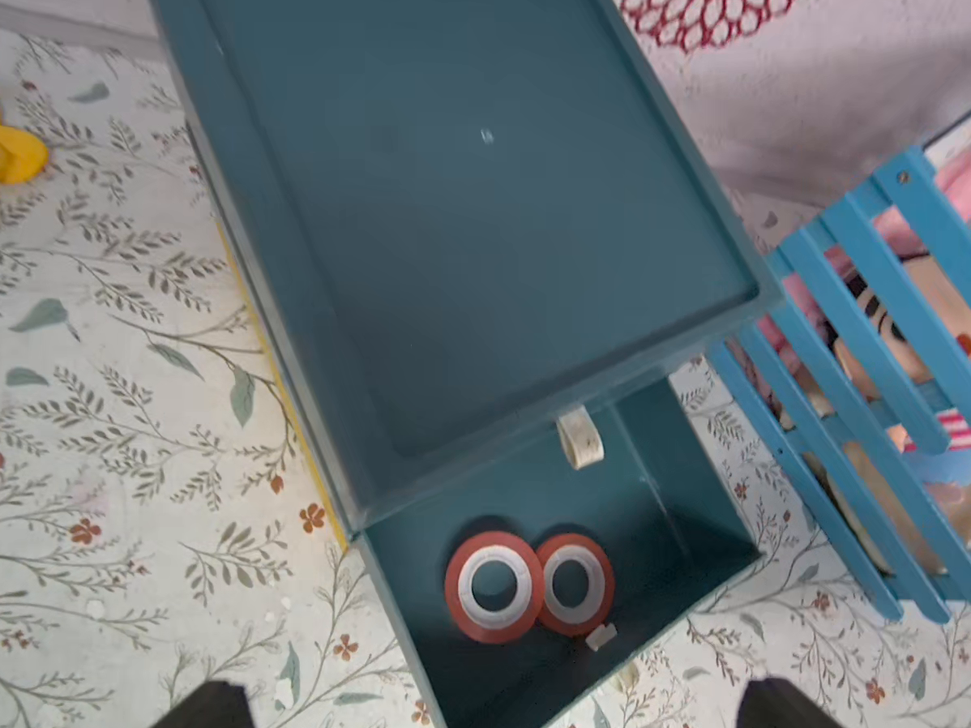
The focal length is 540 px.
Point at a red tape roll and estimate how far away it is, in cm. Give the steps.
Position in the image: (489, 548)
Edge pixels: (446, 596), (542, 579)
Size in the image = sqrt((542 - 446)^2 + (596 - 579)^2) = 97 px
Physical size: about 5.9 cm
Distance = focal length * physical size / size in the image = 540 * 5.9 / 97 = 32.8 cm
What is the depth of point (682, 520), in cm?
37.5
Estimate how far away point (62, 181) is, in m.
0.372
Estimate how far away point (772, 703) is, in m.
0.085
